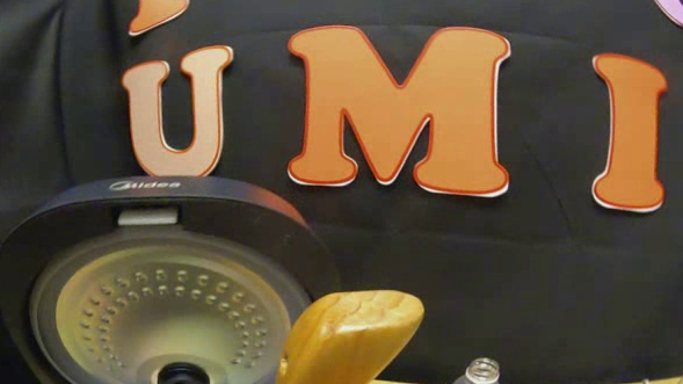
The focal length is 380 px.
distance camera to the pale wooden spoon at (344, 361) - 0.09 m
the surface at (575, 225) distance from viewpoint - 0.52 m
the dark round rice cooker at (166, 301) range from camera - 0.19 m
